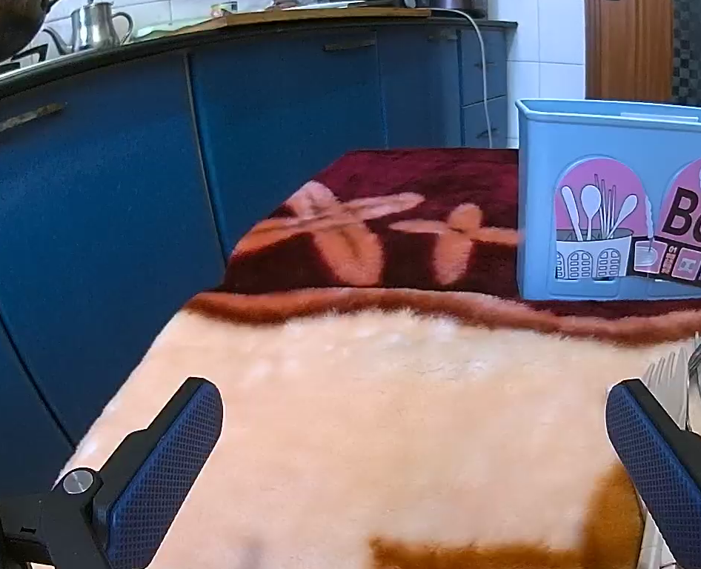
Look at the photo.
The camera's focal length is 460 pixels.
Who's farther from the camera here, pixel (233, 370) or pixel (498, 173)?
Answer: pixel (498, 173)
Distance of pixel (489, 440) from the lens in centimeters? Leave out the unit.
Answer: 16.5
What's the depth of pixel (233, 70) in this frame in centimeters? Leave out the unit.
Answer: 65.2
